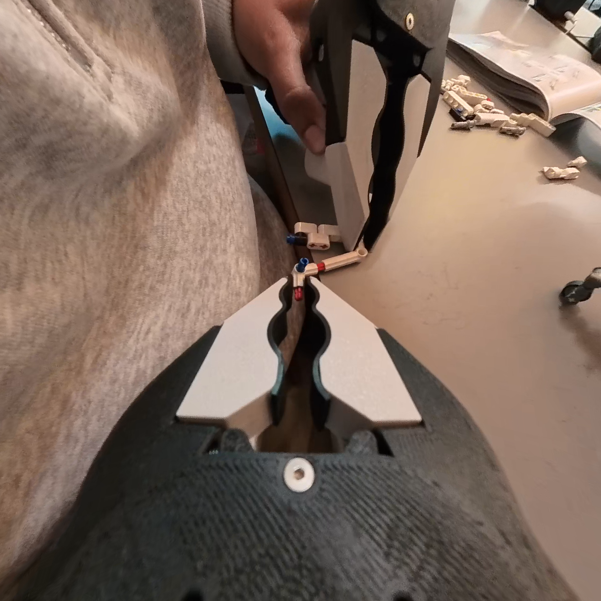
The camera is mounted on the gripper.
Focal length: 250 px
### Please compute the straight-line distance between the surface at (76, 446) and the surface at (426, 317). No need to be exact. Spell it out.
eighteen centimetres

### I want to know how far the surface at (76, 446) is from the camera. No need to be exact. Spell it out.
eight centimetres

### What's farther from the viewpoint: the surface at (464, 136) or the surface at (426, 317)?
the surface at (464, 136)

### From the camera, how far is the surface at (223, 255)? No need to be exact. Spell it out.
thirteen centimetres

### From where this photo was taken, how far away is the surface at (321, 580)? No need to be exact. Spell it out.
four centimetres

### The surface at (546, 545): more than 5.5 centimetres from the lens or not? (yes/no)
yes

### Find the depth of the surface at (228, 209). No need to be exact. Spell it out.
fourteen centimetres

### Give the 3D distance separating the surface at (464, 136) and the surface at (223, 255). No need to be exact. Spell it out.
twenty-eight centimetres

